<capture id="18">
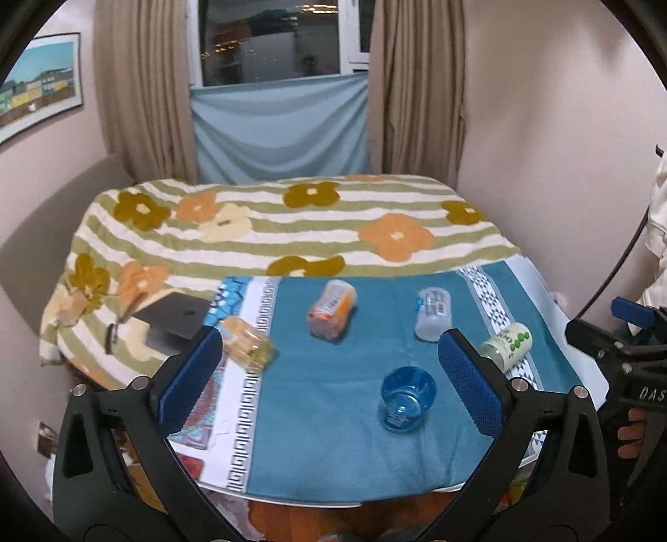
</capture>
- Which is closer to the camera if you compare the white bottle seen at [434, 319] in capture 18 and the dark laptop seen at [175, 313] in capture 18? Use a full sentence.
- Weighing the white bottle seen at [434, 319] in capture 18 against the dark laptop seen at [175, 313] in capture 18 for camera distance, the nearer is the white bottle.
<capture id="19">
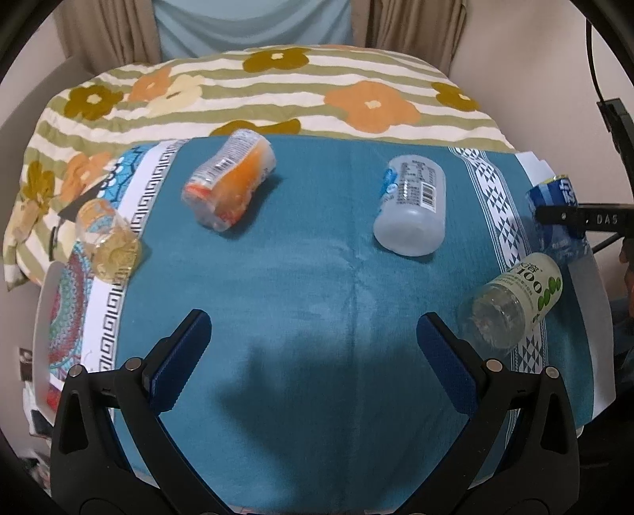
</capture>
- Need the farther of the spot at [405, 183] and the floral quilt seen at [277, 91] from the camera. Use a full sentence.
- Of the spot at [405, 183] and the floral quilt seen at [277, 91], the more remote from the camera is the floral quilt seen at [277, 91].
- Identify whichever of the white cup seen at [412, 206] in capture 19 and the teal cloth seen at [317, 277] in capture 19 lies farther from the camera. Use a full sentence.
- Of the white cup seen at [412, 206] in capture 19 and the teal cloth seen at [317, 277] in capture 19, the more remote from the camera is the teal cloth.
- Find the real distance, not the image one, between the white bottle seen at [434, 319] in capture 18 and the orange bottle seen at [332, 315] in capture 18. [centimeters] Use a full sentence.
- Taking depth into account, the white bottle seen at [434, 319] in capture 18 and the orange bottle seen at [332, 315] in capture 18 are 15.5 centimeters apart.
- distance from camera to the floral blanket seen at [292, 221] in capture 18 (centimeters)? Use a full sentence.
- From the lens, the floral blanket seen at [292, 221] in capture 18 is about 102.4 centimeters away.
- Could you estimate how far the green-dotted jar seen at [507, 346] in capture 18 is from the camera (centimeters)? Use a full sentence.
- The camera's distance to the green-dotted jar seen at [507, 346] in capture 18 comes out to 29.5 centimeters.
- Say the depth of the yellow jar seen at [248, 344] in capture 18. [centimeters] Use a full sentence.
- The image puts the yellow jar seen at [248, 344] in capture 18 at a depth of 33.4 centimeters.
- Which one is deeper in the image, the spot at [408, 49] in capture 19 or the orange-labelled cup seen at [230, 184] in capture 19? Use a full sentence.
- Checking the orange-labelled cup seen at [230, 184] in capture 19 against the spot at [408, 49] in capture 19, the farther from the camera turns out to be the spot at [408, 49] in capture 19.
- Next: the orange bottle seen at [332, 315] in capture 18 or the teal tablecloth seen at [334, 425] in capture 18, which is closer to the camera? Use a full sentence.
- The nearer to the camera, of the orange bottle seen at [332, 315] in capture 18 and the teal tablecloth seen at [334, 425] in capture 18, is the teal tablecloth.
